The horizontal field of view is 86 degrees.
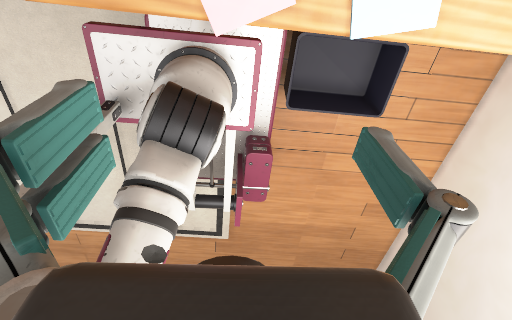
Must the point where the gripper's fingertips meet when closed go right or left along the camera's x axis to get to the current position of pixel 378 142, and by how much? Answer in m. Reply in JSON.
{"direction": "right", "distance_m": 0.063}

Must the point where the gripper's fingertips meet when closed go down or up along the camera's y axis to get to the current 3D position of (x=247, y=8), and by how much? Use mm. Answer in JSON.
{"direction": "up", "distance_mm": 143}

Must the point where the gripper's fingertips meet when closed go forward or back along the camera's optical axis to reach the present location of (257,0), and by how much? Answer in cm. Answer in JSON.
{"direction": "forward", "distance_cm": 14.4}

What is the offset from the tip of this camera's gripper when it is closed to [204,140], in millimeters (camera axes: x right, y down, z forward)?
(-63, -15, 255)

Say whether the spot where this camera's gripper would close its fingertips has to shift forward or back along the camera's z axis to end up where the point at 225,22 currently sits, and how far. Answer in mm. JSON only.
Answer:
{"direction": "forward", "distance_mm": 155}

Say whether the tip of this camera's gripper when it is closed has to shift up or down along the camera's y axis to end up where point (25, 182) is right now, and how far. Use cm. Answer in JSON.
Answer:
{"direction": "down", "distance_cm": 1.9}

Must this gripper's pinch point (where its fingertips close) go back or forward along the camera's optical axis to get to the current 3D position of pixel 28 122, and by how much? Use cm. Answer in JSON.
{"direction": "back", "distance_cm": 4.8}

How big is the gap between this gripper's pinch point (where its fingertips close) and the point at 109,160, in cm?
6.3

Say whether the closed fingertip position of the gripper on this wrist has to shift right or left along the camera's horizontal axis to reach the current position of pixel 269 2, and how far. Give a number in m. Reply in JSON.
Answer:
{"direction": "right", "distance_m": 0.023}

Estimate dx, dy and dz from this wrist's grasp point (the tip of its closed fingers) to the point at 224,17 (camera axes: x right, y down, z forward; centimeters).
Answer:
(-2.3, -13.6, 15.2)

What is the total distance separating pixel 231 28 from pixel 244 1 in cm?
2.9

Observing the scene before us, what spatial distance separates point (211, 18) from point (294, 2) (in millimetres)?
87

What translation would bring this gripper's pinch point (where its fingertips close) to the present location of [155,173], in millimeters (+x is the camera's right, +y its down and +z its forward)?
(-114, 29, 204)

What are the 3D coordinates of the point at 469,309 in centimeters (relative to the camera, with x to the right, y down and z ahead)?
(112.5, 78.8, 143.7)

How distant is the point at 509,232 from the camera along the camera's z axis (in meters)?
1.261

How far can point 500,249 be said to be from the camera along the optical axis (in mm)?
1297

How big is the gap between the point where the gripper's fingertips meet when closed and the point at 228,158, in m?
0.737

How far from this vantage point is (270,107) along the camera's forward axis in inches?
48.20

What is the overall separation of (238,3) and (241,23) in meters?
0.019

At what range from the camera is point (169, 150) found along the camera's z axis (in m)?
0.376
